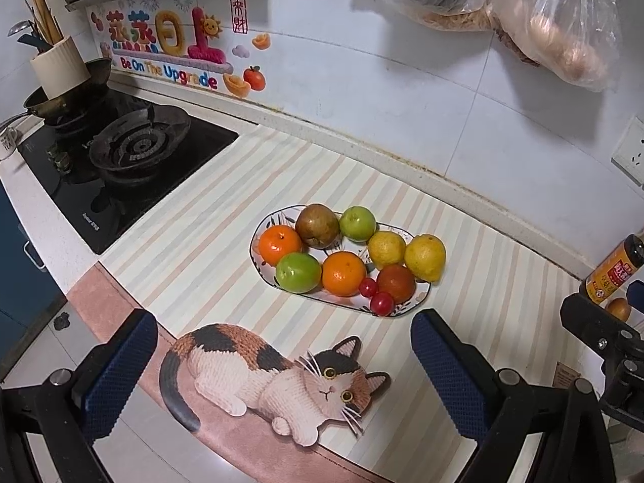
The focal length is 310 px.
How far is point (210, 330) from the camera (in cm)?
40.7
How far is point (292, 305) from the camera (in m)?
0.43
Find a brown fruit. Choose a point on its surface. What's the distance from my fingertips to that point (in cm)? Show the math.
Where the fingertips would meet: at (282, 301), depth ~ 13.1 cm
Brown fruit: at (318, 224), depth ~ 44.0 cm
Ahead = object depth - fingertip depth = 44.0 - 13.1 = 30.9 cm
Right of the fingertips ~ 5.1 cm
Down from the fingertips ~ -2.9 cm
Straight-line distance = sqrt(ahead**2 + right**2 + down**2) = sqrt(30.9**2 + 5.1**2 + (-2.9)**2) = 31.5 cm
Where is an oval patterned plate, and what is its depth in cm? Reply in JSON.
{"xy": [287, 215], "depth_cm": 50.7}
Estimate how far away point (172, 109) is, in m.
0.69
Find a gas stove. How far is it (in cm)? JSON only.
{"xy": [146, 146], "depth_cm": 64.5}
